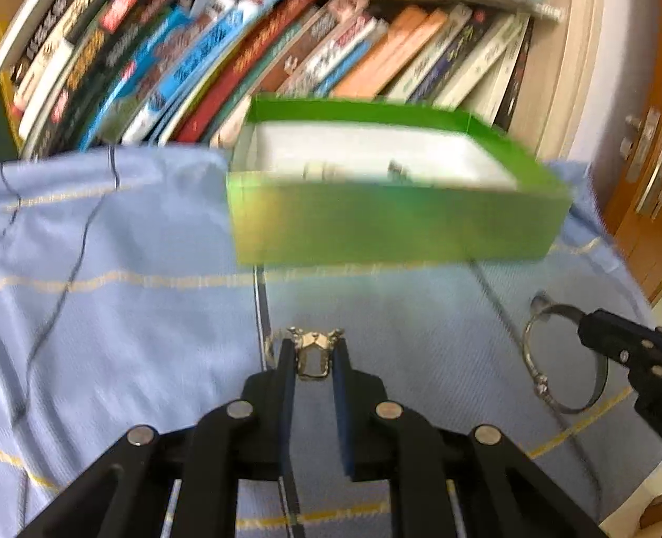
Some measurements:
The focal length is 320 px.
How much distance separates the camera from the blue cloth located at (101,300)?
Close to 189 millimetres.
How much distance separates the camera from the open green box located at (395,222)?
Close to 212 millimetres.
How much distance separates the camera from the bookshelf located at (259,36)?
Close to 271 millimetres.
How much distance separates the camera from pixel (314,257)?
Close to 225 millimetres.
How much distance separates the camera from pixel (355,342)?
Close to 190 millimetres.
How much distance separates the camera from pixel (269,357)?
Close to 177 millimetres.
